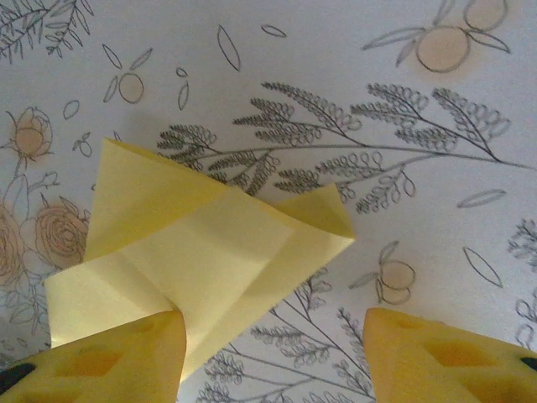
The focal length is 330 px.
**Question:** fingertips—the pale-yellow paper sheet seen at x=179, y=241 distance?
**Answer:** 3.9 centimetres

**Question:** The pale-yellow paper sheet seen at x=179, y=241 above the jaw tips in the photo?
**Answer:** yes

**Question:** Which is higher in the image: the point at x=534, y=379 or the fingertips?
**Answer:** the fingertips

